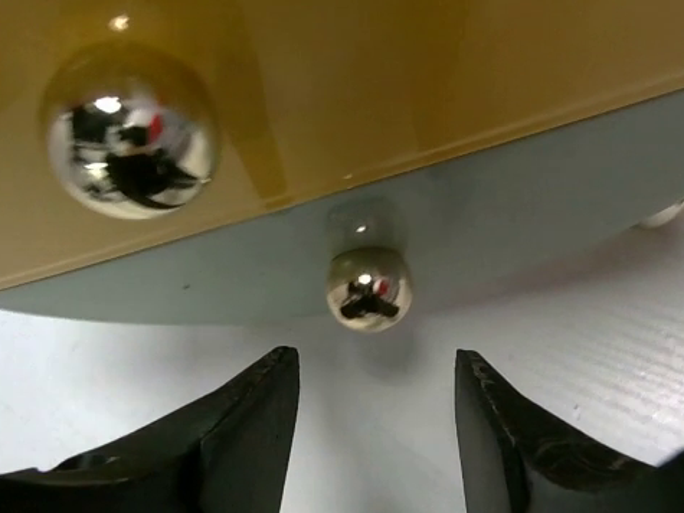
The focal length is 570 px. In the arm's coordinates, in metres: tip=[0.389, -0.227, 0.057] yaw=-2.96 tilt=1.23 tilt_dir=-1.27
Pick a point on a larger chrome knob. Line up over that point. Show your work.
Larger chrome knob: pixel (131, 131)
Where the gripper would land: (425, 391)
Offset right in the picture ≈ 0.000 m
Offset up in the picture ≈ 0.012 m
Picture right, in the arm's axes = (cos(yaw), sin(yaw)) = (cos(-2.96), sin(-2.96)) = (-0.984, -0.181)
Picture up, in the arm's axes = (-sin(yaw), cos(yaw)) = (0.181, -0.984)
Move = offset right · picture right + offset up · picture up = 0.000 · (-0.984, -0.181) + 0.012 · (0.181, -0.984) = (0.002, -0.012) m
New position = tip + move = (0.389, -0.227) + (0.002, -0.012) = (0.391, -0.239) m
Distance to move = √(0.002² + (-0.012)²) = 0.012 m
Lined up before moving (within 0.02 m)? 0.012 < 0.02, so yes
